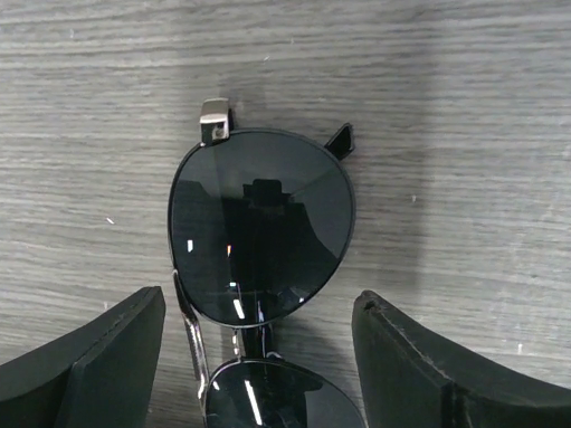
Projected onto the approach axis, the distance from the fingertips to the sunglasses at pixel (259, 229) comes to ten millimetres.
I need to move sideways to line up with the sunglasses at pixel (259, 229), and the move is two millimetres right.
